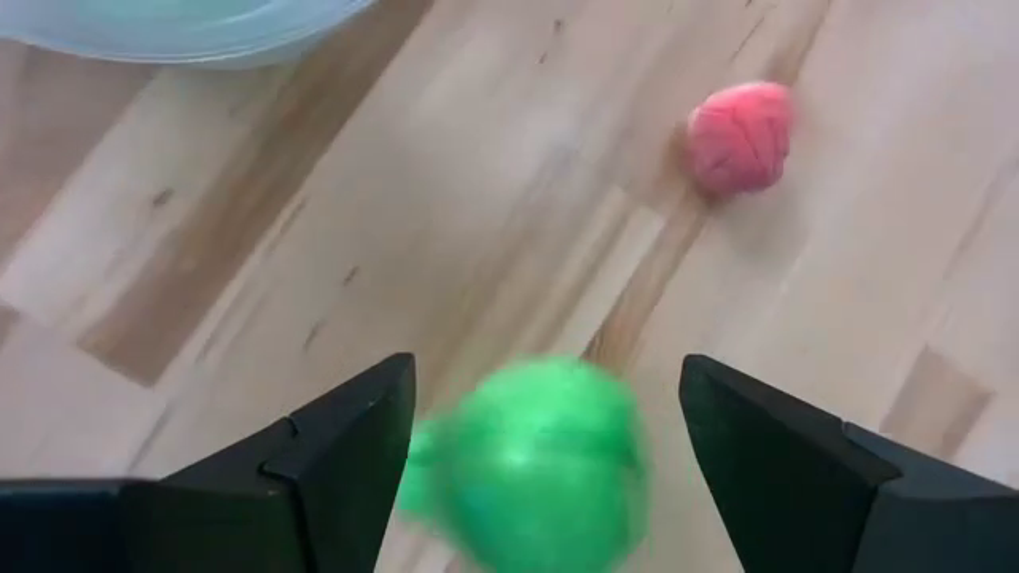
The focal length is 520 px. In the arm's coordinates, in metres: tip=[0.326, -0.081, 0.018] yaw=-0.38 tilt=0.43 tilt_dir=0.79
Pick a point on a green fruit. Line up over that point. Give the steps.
Green fruit: pixel (534, 463)
Going straight down, the gripper lands at: (540, 371)
Gap right in the picture ≈ -0.006 m
Gap up in the picture ≈ -0.018 m
Picture right, in the arm's axes = (cos(yaw), sin(yaw)) = (cos(-0.38), sin(-0.38)) = (0.929, -0.371)
Picture up, in the arm's axes = (-sin(yaw), cos(yaw)) = (0.371, 0.929)
Move = gap right × picture right + gap up × picture up = -0.006 × (0.929, -0.371) + (-0.018) × (0.371, 0.929) = (-0.012, -0.014) m
Goal = tip + move = (0.326, -0.081) + (-0.012, -0.014) = (0.314, -0.095) m
Length of the move = √((-0.012)² + (-0.014)²) = 0.018 m
Lined up before the move (within 0.02 m)? 0.018 < 0.02, so yes
